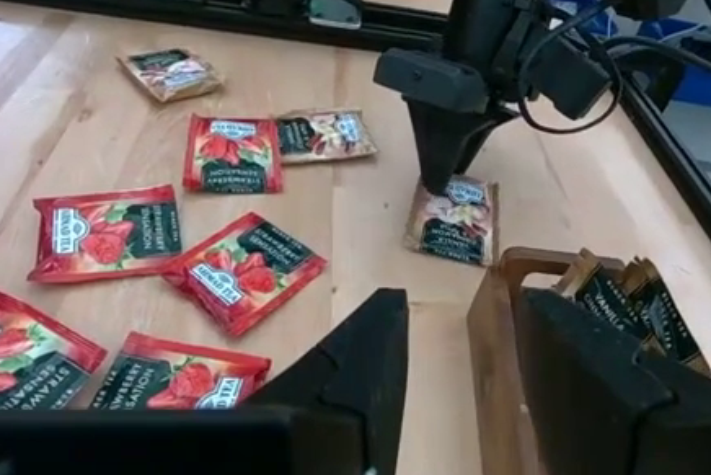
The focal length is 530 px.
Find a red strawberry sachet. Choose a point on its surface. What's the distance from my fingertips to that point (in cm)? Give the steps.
Where the fingertips would meet: pixel (461, 298), depth ≈ 10.9 cm
Red strawberry sachet: pixel (170, 376), depth ≈ 25.3 cm
Ahead = object depth − fingertip depth = 25.3 − 10.9 = 14.4 cm
Right of the fingertips ≈ -12.6 cm
Down from the fingertips ≈ 6.2 cm
Total distance = √(ahead² + right² + down²) = √(14.4² + (-12.6)² + 6.2²) = 20.1 cm
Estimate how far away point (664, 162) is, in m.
0.481
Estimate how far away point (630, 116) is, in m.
0.539
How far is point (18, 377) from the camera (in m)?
0.234
